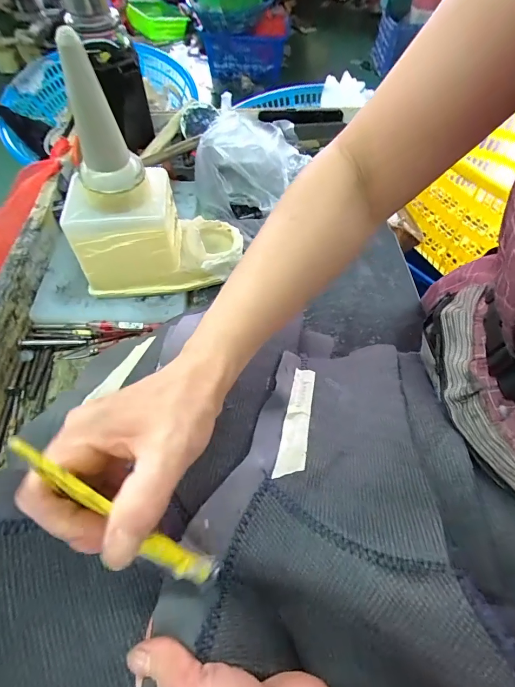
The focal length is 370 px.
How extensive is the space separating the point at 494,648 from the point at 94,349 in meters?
0.48

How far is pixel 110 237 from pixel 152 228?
0.167 feet

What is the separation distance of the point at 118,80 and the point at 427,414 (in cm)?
65.6

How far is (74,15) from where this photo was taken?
1.776 ft

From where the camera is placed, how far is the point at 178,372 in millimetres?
207

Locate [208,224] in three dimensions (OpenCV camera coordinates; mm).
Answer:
(-69, -169, 523)

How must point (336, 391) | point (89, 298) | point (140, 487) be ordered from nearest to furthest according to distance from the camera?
point (140, 487) → point (336, 391) → point (89, 298)

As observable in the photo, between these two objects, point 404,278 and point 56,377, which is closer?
point 56,377

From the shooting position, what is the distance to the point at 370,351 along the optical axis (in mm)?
416

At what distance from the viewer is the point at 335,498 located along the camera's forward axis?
0.24 m

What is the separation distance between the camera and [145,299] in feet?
1.65

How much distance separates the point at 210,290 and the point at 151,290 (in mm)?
79

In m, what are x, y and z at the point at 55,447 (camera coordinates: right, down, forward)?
(-0.091, 0.047, 0.166)

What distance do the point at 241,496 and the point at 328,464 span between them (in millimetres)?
66

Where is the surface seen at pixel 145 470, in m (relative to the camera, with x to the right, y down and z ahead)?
(-0.049, 0.056, 0.162)

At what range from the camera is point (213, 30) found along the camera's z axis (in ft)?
7.40

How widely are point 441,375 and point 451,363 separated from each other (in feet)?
0.06

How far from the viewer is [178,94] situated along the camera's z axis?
1.10 meters

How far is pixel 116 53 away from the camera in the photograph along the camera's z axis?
57.5 cm

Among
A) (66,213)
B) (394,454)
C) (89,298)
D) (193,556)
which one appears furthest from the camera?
(89,298)

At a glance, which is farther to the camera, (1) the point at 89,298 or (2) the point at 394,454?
(1) the point at 89,298

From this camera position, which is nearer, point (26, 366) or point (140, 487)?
point (140, 487)

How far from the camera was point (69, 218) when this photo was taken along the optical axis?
1.356ft
